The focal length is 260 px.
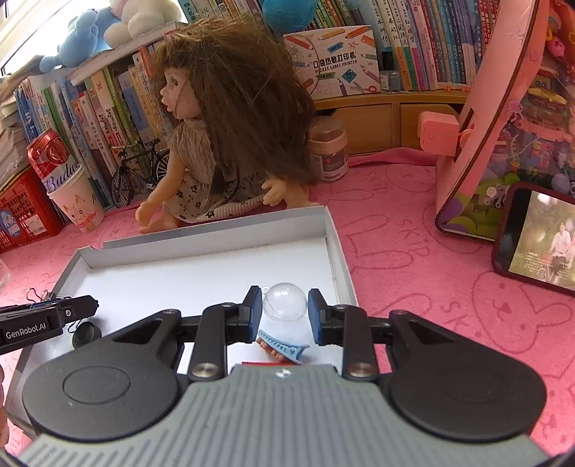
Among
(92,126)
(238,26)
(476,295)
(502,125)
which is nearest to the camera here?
(502,125)

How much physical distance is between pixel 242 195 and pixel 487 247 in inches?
10.28

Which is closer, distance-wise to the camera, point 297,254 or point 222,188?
point 297,254

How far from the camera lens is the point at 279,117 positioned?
0.234 meters

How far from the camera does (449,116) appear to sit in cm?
20.8

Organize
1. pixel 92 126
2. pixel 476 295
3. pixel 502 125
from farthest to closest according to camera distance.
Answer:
pixel 92 126 → pixel 476 295 → pixel 502 125

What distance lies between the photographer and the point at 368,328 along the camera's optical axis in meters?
0.078

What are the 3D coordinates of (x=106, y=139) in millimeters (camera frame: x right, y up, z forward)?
(-301, 152, 364)

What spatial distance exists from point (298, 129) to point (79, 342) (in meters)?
0.295

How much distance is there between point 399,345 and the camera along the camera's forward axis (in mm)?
71

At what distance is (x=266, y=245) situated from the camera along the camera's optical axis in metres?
0.254

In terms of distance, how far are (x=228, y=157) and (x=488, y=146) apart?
238 mm

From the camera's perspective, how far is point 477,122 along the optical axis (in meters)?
0.168

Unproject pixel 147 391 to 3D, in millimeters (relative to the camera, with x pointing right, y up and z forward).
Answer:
(-29, -35, 45)

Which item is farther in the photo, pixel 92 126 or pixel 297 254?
pixel 92 126

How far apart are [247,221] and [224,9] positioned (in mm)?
322

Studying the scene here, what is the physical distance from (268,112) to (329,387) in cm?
22.7

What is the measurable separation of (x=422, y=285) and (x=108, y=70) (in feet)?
1.614

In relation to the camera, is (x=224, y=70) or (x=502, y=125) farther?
(x=224, y=70)

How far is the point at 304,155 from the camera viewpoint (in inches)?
11.06

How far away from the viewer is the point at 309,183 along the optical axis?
283 millimetres

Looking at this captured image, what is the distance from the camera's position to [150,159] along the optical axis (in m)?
0.377

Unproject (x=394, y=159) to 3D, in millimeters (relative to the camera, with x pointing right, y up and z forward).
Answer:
(152, 95, 338)
